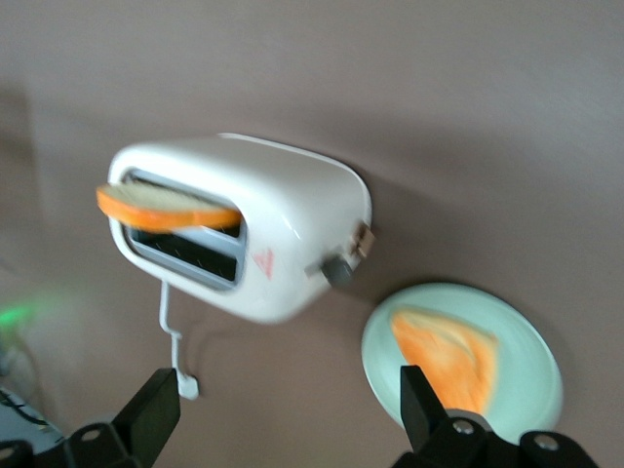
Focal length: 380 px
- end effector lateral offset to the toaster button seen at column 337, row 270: 2.6 cm right
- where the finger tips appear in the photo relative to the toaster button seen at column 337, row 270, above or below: below
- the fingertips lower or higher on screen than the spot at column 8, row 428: higher
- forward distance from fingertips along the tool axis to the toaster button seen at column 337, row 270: 15.5 cm
